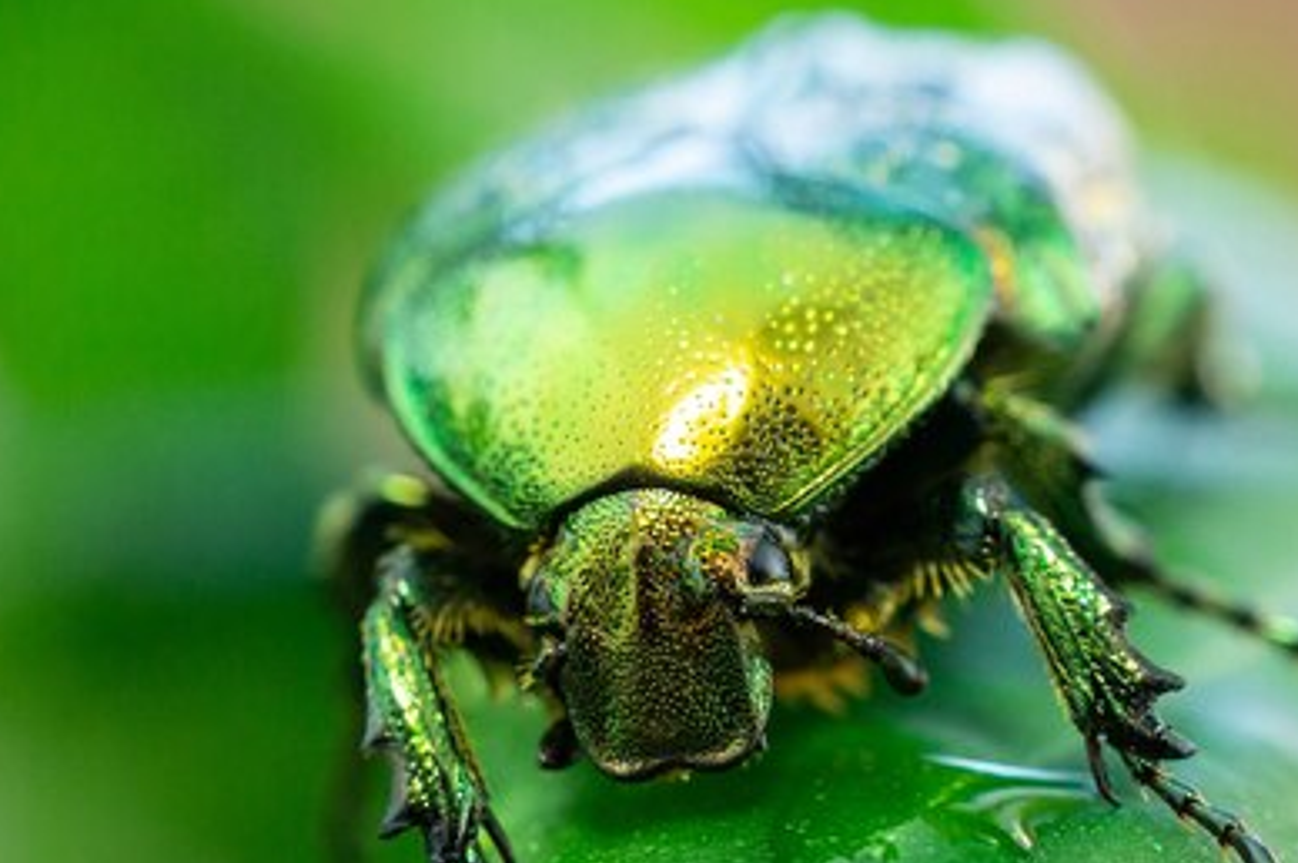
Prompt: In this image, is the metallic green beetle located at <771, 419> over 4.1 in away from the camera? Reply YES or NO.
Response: NO

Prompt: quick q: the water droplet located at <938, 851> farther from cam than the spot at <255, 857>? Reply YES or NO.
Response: NO

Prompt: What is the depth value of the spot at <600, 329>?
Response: Maybe 5 cm.

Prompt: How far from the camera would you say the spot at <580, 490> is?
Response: 5 cm or so.

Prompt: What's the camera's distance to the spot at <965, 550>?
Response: It's 5 cm away.

